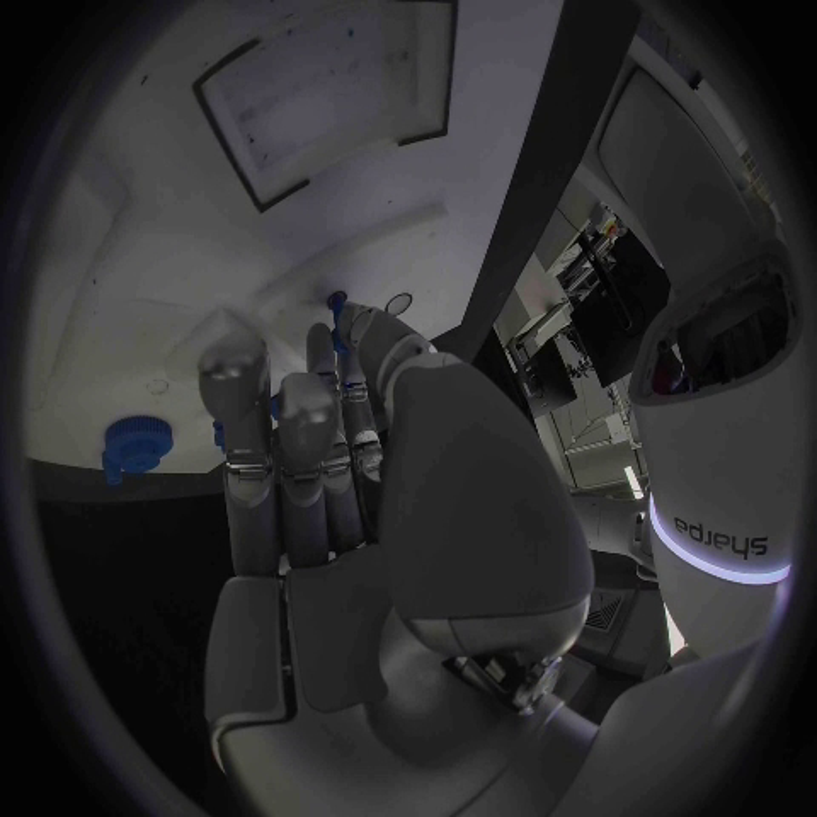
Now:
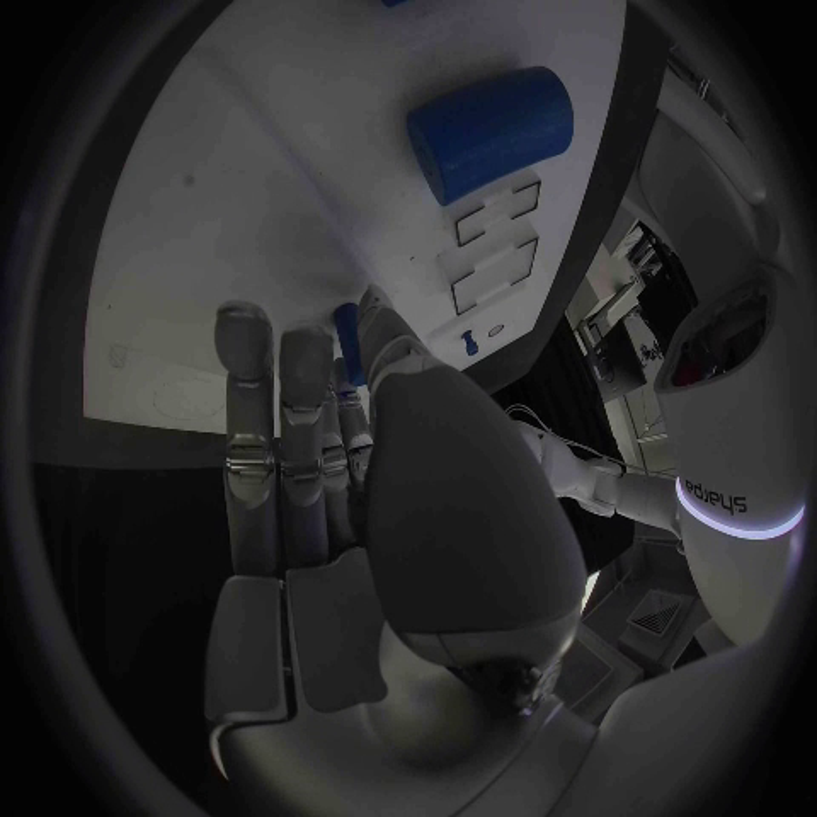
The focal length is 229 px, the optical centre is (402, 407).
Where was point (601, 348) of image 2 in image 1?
[531, 365]
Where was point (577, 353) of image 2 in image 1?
[507, 370]
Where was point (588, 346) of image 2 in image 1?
[518, 364]
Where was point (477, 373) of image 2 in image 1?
hidden
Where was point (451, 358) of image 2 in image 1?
hidden
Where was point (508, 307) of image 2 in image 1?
[415, 258]
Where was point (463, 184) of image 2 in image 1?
moved
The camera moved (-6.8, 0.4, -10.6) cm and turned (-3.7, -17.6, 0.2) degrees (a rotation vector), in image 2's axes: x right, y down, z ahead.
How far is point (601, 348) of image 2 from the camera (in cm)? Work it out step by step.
Same point in image 1: (531, 365)
Lens distortion: too large to triangulate
Estimated depth ≈ 111.3 cm
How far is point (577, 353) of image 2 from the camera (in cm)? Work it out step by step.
Same point in image 1: (507, 370)
Lens distortion: too large to triangulate
Estimated depth ≈ 111.9 cm
